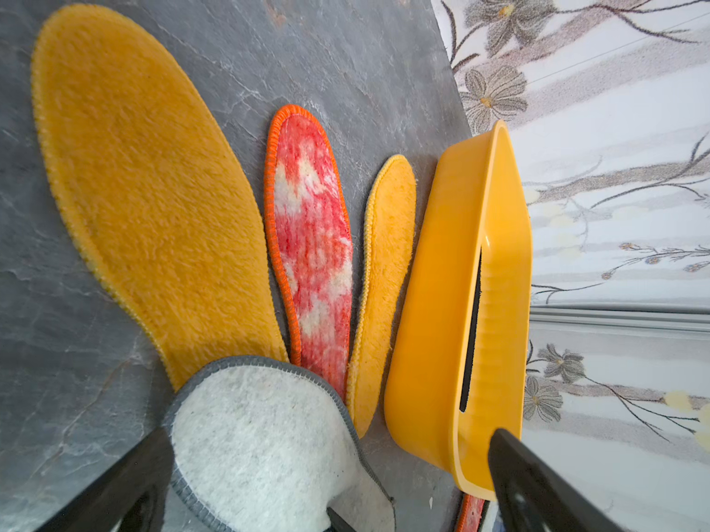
Measure the sideways offset of the felt insole near (149, 186) from the jaws. In centimetres, please. Number only. Positive means left.
7.6

Measure the sideways offset of the red speckled insole near (305, 213) from the jaws. In centimetres, please. Number only. Positive means left.
1.7

In the direction the gripper is pointing, how far off is the red speckled insole near (305, 213) (centimetres)? Number only.
12.7

Approach-axis distance from fingertips to the felt insole near (149, 186), please. In centimetres, please. Number only.
6.5

